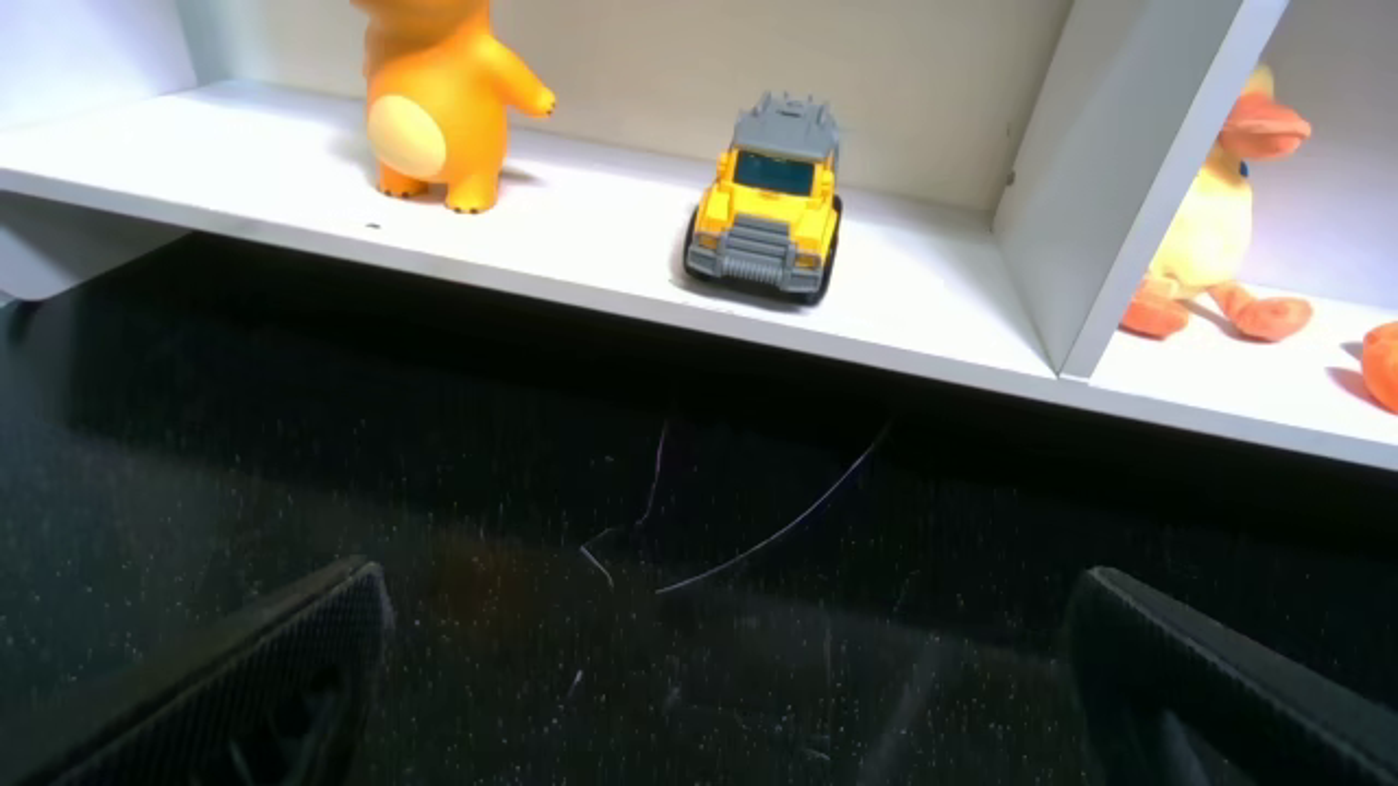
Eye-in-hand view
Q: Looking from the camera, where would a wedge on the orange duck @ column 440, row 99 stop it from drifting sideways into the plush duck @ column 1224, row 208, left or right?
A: right
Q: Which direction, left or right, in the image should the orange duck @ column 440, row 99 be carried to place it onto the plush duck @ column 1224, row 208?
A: right
